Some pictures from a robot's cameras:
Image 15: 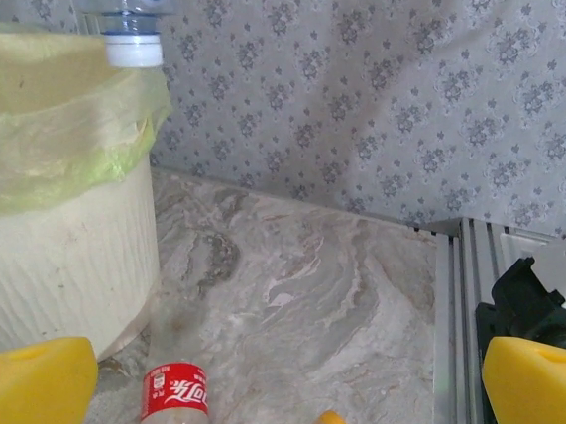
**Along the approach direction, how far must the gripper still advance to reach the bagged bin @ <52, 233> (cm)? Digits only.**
20.1

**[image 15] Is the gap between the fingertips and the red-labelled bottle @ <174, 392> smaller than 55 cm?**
yep

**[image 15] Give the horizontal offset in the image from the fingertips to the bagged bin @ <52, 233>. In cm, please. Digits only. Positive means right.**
-18.9

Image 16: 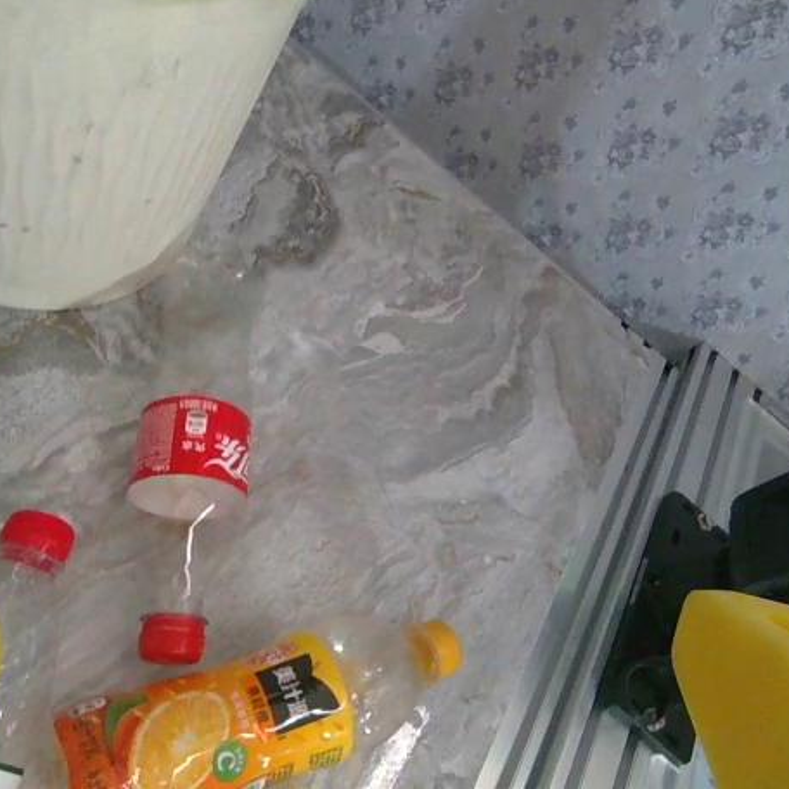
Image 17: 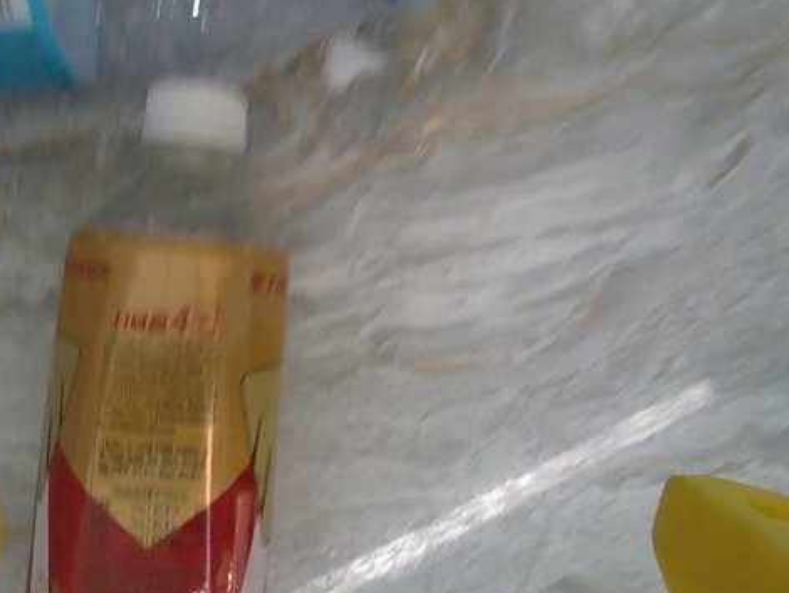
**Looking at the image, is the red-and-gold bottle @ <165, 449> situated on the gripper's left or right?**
left

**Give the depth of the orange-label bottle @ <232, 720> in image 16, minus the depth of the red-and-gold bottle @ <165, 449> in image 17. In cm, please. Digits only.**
12.1

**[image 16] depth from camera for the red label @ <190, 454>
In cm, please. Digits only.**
33.8

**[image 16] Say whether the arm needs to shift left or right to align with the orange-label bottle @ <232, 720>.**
left

